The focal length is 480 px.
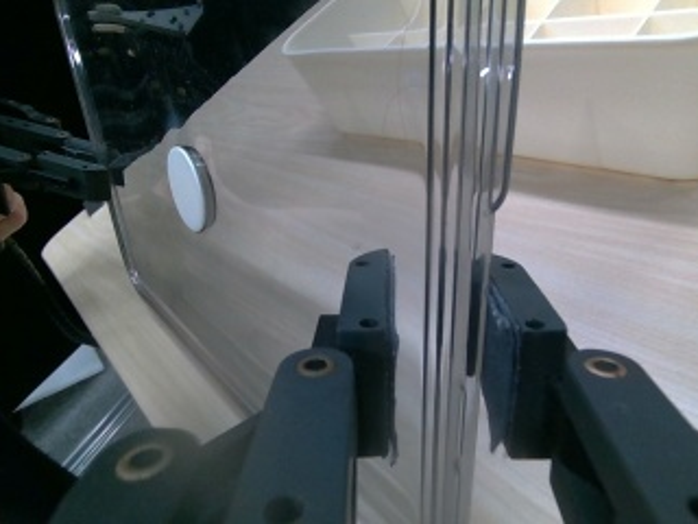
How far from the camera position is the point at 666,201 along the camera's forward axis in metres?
0.20

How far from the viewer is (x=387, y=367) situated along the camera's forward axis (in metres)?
0.07

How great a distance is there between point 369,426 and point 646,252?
17.1 centimetres

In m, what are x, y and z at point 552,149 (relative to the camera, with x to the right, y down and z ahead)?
(0.106, -0.058, 0.237)

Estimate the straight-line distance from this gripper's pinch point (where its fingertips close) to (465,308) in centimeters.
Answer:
2.7

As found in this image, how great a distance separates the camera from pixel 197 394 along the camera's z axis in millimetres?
273

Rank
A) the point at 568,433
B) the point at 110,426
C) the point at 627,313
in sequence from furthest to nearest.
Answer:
the point at 110,426, the point at 627,313, the point at 568,433

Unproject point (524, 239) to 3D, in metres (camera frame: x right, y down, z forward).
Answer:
(0.087, -0.011, 0.228)

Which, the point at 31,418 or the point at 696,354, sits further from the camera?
the point at 31,418

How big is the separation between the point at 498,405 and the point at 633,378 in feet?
0.08

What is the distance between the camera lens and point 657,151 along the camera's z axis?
0.645 ft

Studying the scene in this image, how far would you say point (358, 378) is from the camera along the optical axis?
75 mm

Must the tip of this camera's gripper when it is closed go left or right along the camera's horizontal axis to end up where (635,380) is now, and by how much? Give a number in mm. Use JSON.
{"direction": "right", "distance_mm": 22}

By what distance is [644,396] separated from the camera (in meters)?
0.06

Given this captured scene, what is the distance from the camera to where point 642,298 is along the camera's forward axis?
0.18 m

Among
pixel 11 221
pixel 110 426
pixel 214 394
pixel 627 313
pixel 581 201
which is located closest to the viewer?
pixel 627 313

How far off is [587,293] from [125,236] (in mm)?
306

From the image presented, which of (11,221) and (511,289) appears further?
(11,221)

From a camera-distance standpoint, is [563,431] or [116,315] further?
[116,315]

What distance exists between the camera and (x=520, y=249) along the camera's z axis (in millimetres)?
225

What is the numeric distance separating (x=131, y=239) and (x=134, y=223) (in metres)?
0.01

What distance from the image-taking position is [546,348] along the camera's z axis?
2.84 inches

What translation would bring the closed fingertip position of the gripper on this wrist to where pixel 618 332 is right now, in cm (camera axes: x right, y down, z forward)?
(8.7, 2.1, 6.5)

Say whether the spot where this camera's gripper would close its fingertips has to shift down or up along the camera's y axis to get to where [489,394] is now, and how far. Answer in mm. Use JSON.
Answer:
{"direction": "down", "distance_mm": 18}

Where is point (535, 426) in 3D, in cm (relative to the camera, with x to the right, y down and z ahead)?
(3.1, 2.7, 7.5)

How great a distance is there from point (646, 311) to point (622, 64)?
0.10 meters

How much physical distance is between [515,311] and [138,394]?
278 mm
